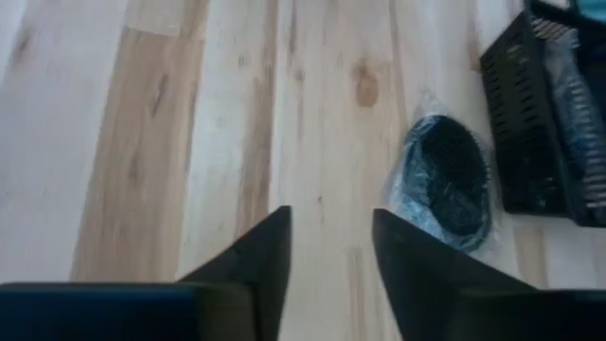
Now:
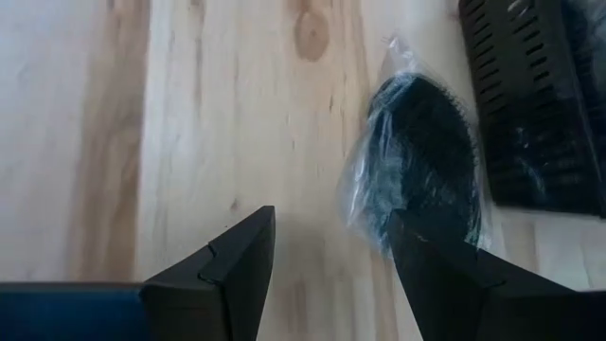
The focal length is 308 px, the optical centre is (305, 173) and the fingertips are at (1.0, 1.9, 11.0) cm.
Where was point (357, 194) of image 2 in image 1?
[396, 195]
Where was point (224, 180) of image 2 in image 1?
[313, 185]
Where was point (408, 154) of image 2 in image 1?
[432, 171]
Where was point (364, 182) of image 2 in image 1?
[401, 187]
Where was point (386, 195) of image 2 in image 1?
[416, 197]
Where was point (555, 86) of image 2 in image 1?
[540, 126]
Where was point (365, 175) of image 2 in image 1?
[403, 183]
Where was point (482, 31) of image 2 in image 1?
[493, 84]
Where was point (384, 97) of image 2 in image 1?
[416, 132]
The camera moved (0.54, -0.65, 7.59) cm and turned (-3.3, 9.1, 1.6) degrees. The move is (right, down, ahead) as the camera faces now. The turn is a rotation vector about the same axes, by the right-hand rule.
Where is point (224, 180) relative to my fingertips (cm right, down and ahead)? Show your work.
In image 1: (313, 185)
Lens distortion: small
Corrected for the turn = (313, 185) rotated by (3.3, -9.1, -1.6) degrees = (264, 168)
Shift in x = 264 - 224 = 40 px
Pixels from centre = 264 - 305 = -41 px
Depth = (focal length · move right - pixels from centre · move ahead) / shift = (308 · 0.54 - (-41) · 7.59) / 40 = (166.32 - (-311.19)) / 40 = 477.51 / 40 = 11.9 cm
Right of the camera = (x - centre x) · depth / focal length = (224 - 305) · 11.9 / 308 = -3.1 cm
Down from the camera = (y - centre y) · depth / focal length = (180 - 173) · 11.9 / 308 = 0.3 cm
From the fingertips = (right, down, depth) - fingertips = (-3.1, 0.3, 11.9) - (1.0, 1.9, 11.0) = (-4.1, -1.6, 0.9) cm
Between the fingers? maybe
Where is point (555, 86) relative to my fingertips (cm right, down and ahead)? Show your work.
In image 1: (540, 126)
Lens distortion: small
Corrected for the turn = (540, 126) rotated by (3.3, -9.1, -1.6) degrees = (471, 108)
Shift in x = 471 - 555 = -84 px
Pixels from centre = 471 - 305 = 166 px
Depth = (focal length · move right - pixels from centre · move ahead) / shift = (308 · 0.54 - 166 · 7.59) / (-84) = (166.32 - 1259.94) / (-84) = -1093.62 / (-84) = 13.0 cm
Right of the camera ≈ 10.7 cm
Down from the camera ≈ -3.7 cm
From the fingertips = (right, down, depth) - fingertips = (10.7, -3.7, 13.0) - (1.0, 1.9, 11.0) = (9.7, -5.6, 2.0) cm
Between the fingers? no
